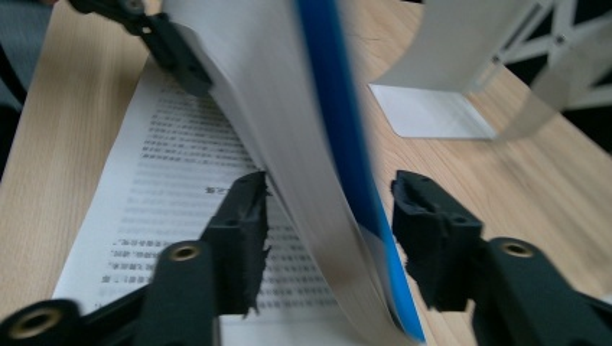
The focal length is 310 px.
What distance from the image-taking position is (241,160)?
0.238m

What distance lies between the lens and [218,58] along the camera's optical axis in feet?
0.451

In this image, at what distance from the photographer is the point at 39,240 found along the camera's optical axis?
16.7 cm

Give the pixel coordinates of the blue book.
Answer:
[324,144]

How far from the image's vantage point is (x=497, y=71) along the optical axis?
0.355 metres

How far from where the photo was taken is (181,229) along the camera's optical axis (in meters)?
0.189

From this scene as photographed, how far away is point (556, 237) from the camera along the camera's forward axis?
0.270 metres

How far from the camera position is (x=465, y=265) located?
74 mm

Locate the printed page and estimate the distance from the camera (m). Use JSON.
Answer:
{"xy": [166, 188], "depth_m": 0.206}

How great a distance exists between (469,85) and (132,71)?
0.372 m

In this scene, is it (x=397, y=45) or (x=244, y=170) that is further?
(x=397, y=45)

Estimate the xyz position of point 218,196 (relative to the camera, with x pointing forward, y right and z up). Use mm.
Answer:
(212, -59, -16)

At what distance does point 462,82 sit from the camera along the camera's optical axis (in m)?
0.382

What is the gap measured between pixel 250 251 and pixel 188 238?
0.410ft

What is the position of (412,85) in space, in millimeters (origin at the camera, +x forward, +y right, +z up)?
(370, 126, 103)

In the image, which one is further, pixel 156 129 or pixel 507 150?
pixel 507 150

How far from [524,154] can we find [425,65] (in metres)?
0.148

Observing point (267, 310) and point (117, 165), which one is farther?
point (117, 165)

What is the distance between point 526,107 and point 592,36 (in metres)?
0.064
